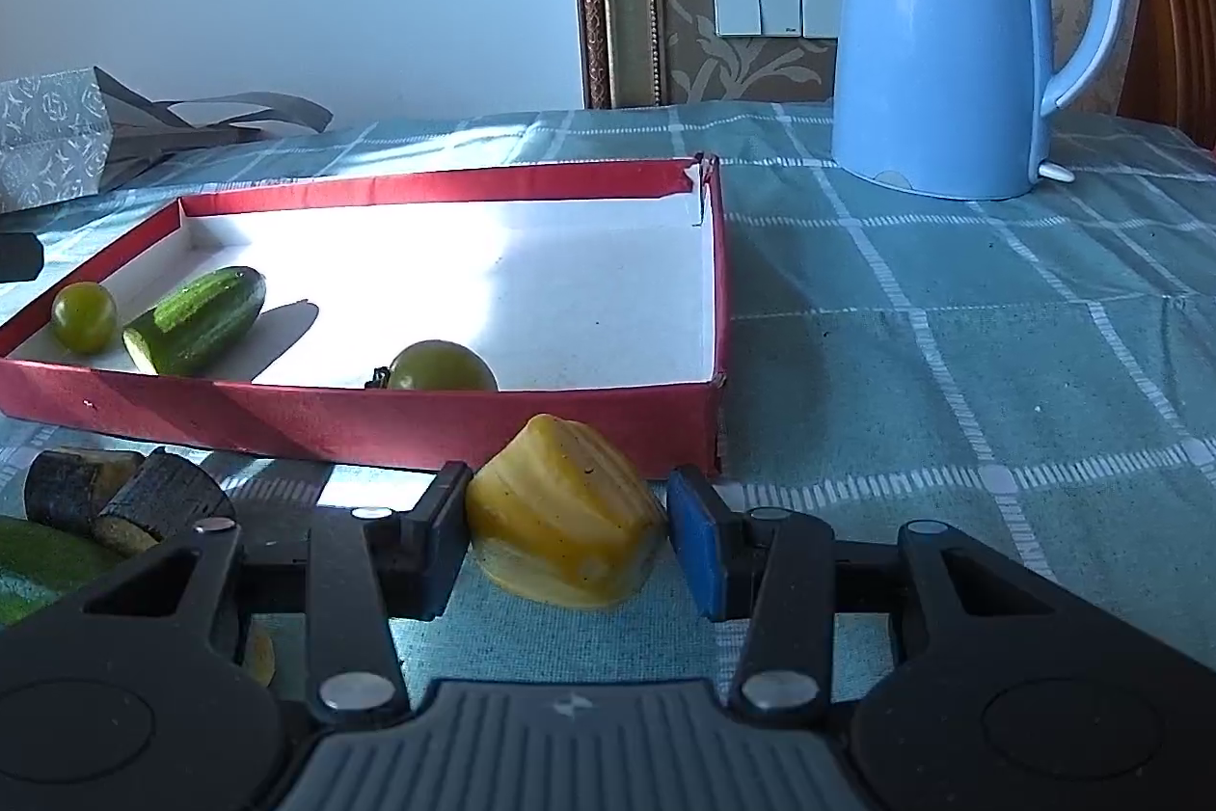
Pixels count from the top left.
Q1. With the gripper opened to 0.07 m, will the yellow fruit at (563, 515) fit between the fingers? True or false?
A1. True

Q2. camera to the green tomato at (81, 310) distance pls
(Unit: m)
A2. 0.284 m

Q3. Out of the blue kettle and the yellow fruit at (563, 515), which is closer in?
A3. The yellow fruit

